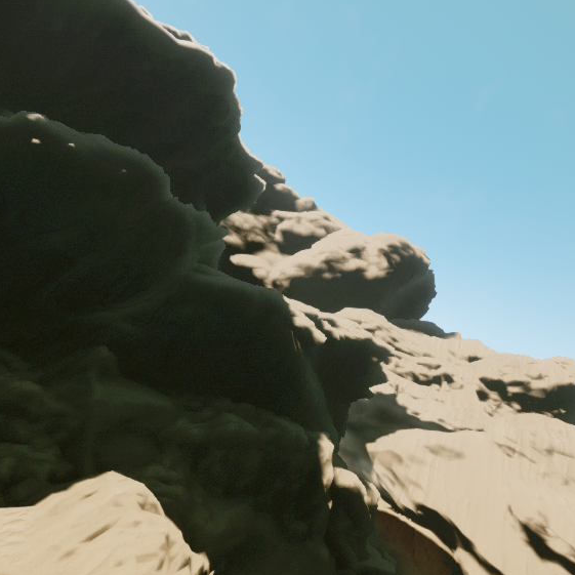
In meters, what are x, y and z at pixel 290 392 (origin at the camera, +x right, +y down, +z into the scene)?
(0.25, 8.59, 27.55)

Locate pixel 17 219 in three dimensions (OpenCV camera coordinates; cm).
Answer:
(-1391, -353, 1690)

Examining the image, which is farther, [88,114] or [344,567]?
[88,114]

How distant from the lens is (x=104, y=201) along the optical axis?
1962 cm

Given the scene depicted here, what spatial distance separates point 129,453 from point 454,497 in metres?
35.7

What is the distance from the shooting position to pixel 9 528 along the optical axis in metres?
8.72

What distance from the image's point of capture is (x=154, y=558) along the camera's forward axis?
9.98 meters

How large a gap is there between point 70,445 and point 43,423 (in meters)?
1.47

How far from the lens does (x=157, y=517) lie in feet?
38.1

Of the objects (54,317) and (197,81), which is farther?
(197,81)

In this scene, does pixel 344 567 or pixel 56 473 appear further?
pixel 344 567

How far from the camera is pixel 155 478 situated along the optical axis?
1461 cm

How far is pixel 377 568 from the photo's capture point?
27326mm

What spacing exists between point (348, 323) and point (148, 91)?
110ft

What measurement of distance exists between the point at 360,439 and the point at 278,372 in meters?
26.7

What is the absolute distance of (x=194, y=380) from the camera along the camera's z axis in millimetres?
23847

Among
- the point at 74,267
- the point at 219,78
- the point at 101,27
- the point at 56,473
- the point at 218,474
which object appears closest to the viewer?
the point at 56,473

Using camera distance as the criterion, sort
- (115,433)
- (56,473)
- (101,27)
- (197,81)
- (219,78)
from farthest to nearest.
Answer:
(219,78), (197,81), (101,27), (115,433), (56,473)

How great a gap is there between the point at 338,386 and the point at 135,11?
145ft

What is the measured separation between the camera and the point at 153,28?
33.8m

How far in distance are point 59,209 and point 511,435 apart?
4992cm

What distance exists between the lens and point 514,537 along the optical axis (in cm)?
3120

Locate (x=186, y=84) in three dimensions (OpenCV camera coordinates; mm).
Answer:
(-11329, -22715, 35770)
